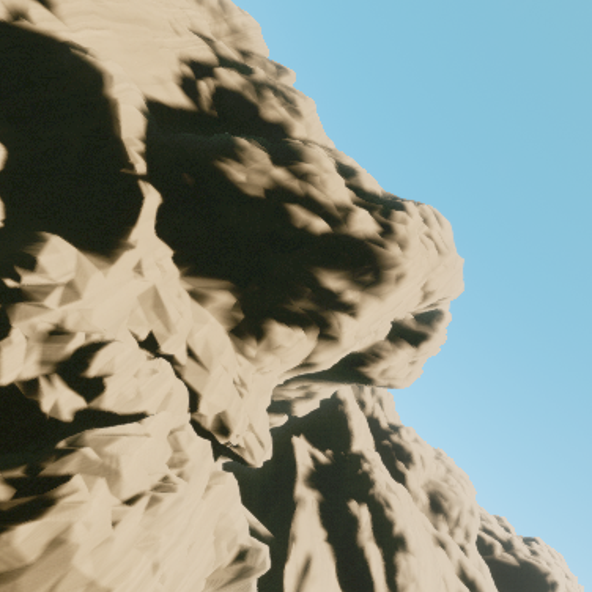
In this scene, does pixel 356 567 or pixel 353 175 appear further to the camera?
pixel 356 567

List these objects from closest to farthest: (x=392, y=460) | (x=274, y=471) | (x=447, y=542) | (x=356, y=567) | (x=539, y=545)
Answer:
(x=356, y=567), (x=274, y=471), (x=447, y=542), (x=392, y=460), (x=539, y=545)

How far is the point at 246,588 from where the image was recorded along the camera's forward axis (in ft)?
71.9

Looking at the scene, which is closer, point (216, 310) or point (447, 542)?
point (216, 310)

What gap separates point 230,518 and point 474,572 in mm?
32289

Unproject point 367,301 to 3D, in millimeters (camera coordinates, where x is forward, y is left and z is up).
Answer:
(25059, -3642, -124)

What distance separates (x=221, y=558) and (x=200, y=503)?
340 centimetres

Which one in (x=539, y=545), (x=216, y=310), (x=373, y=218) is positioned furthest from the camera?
(x=539, y=545)

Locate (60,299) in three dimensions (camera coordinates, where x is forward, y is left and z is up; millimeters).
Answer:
(16119, 7027, 30)

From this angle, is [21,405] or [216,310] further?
[216,310]

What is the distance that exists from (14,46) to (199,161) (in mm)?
8559

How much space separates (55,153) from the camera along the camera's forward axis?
67.1 feet

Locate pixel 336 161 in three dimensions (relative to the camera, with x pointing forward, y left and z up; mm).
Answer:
(28848, -2421, 8068)

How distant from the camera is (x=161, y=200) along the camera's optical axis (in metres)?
20.9

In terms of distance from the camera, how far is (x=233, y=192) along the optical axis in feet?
74.3

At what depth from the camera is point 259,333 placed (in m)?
22.8

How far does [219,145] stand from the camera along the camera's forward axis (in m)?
23.8

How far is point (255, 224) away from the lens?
23295mm

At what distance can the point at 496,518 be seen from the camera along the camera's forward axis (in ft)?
217

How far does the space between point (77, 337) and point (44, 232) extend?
470 cm

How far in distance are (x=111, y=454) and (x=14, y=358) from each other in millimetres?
3715

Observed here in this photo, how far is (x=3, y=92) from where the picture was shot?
20432 mm

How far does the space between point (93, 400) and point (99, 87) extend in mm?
13030
